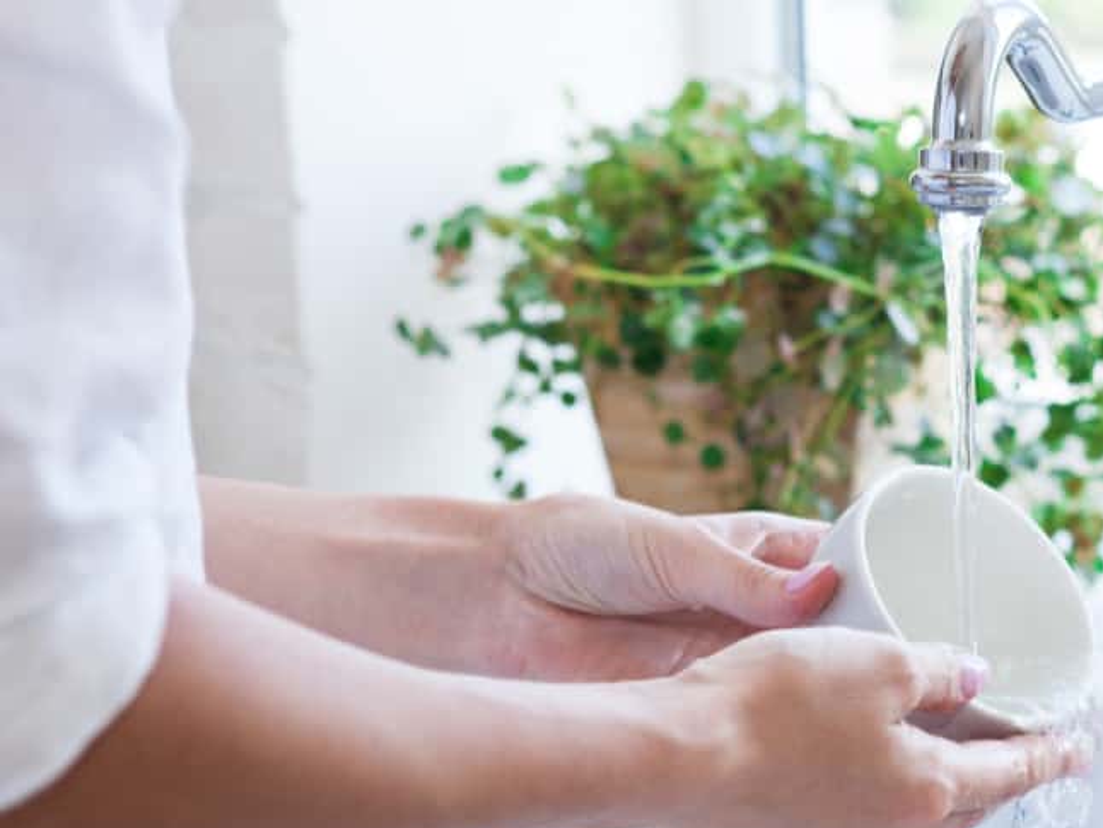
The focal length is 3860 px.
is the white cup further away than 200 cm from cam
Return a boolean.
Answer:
False
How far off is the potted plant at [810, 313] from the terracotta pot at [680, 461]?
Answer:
Approximately 9 cm.
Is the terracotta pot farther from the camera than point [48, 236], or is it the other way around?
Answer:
The terracotta pot is the farther one.
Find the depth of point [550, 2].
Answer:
It's 192 cm away.
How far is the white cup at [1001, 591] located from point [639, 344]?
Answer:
Looks like 40 cm.
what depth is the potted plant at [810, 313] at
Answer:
It's 170 cm away.
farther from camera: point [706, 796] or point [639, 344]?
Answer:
Point [639, 344] is further.
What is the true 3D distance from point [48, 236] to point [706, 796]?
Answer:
approx 25 cm
